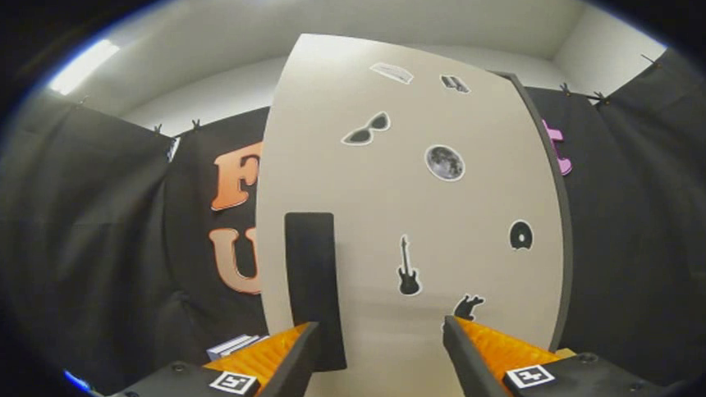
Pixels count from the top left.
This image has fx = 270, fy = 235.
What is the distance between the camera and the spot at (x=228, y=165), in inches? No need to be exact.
roughly 42 in
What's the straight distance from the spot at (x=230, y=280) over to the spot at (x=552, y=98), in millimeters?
roughly 1527 mm
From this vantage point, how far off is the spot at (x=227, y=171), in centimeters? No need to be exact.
roughly 106 cm
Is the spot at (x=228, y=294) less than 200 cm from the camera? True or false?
true
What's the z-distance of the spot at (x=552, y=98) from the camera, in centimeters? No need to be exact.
roughly 79 cm
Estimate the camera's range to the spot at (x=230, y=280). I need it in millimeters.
roughly 943 mm
